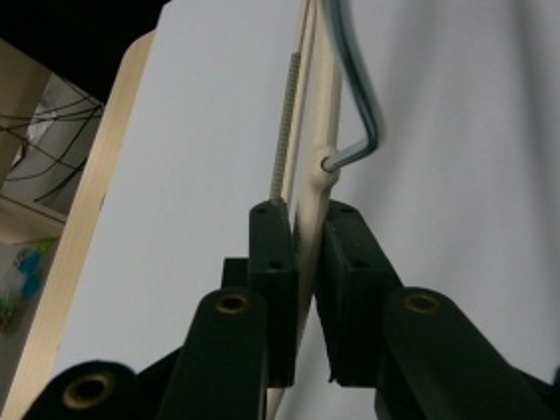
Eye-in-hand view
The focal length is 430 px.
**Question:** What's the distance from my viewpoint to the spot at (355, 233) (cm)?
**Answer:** 9.1 cm

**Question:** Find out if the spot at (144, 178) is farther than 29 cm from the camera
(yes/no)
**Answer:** yes

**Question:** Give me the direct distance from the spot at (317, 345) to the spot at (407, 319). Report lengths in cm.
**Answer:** 17.0 cm

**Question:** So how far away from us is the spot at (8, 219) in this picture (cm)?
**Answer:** 160.1 cm

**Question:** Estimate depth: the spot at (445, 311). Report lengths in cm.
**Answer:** 7.0 cm

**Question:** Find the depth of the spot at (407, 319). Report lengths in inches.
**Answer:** 2.7 in

